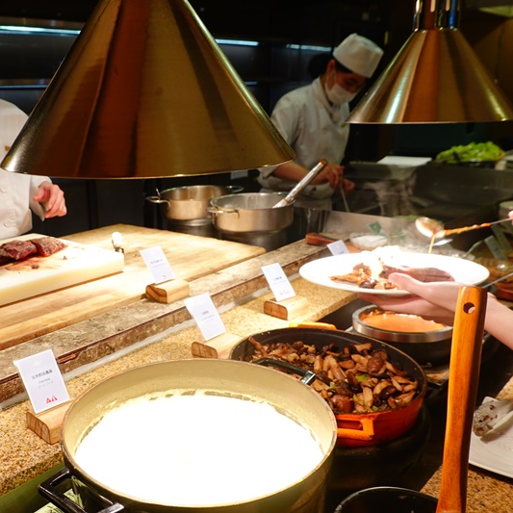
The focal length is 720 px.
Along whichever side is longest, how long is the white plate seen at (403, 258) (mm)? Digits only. 298
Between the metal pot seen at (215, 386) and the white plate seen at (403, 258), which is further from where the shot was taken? white plate
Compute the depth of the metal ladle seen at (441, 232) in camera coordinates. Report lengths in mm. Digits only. 1246
